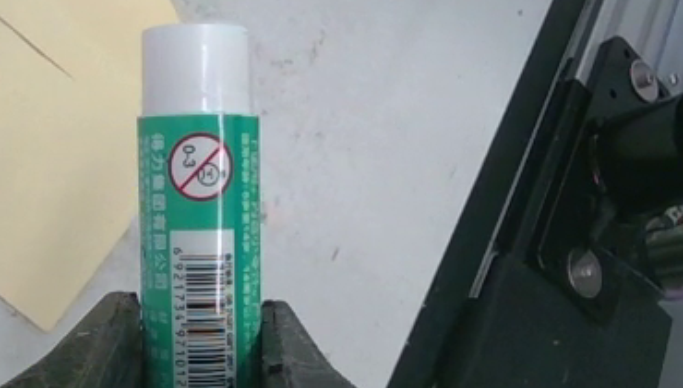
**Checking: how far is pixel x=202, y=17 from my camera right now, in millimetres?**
Close to 369 mm.

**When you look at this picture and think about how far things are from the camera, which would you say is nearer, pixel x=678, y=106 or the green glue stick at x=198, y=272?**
Going with the green glue stick at x=198, y=272.

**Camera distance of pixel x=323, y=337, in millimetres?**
Maybe 367 mm.

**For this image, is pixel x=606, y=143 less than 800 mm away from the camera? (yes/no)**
yes

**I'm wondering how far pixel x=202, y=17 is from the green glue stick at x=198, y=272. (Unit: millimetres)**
271 mm or so.

